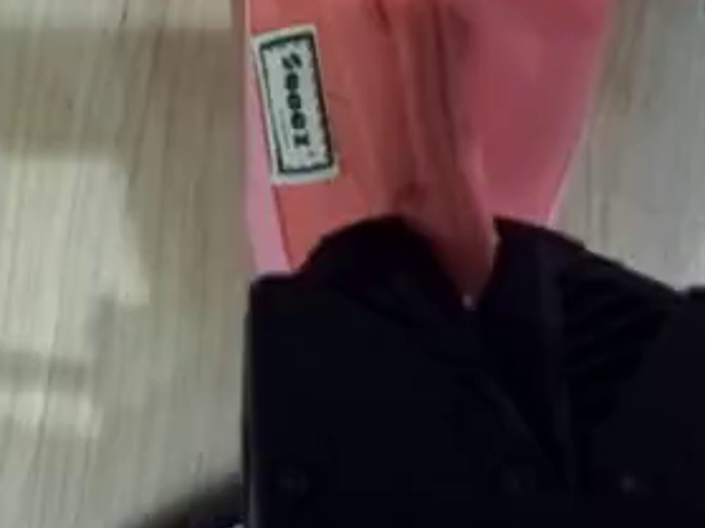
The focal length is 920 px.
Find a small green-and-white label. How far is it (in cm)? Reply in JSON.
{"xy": [291, 104], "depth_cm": 19.8}
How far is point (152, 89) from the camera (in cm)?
25.3
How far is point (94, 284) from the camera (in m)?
0.251
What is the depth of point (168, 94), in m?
0.253
